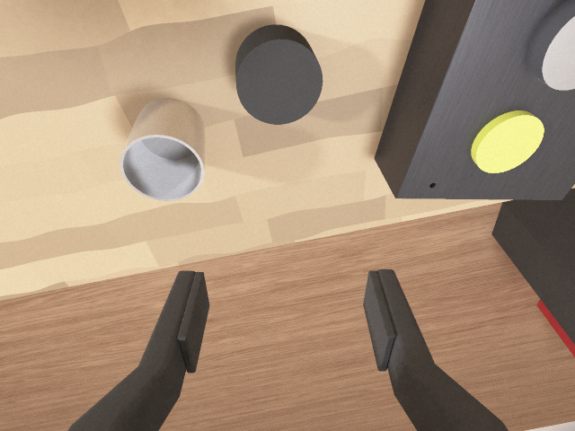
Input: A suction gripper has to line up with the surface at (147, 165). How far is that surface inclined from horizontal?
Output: 88 degrees.
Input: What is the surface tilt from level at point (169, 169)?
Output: 88 degrees.
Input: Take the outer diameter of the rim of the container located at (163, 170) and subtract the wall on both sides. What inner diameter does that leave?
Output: 48 millimeters.
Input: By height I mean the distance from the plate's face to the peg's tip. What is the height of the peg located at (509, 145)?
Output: 7 millimeters.
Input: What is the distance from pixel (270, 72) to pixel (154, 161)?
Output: 112 millimeters.
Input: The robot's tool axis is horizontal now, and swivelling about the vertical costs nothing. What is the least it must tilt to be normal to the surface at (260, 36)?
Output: 0 degrees.
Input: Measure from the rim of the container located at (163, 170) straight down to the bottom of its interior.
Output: 47 millimeters.
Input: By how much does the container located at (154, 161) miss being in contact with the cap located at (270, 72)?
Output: 36 millimeters.
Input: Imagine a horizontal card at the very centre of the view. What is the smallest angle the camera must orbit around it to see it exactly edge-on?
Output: 47 degrees.
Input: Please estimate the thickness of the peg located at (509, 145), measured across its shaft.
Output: 45 millimeters.
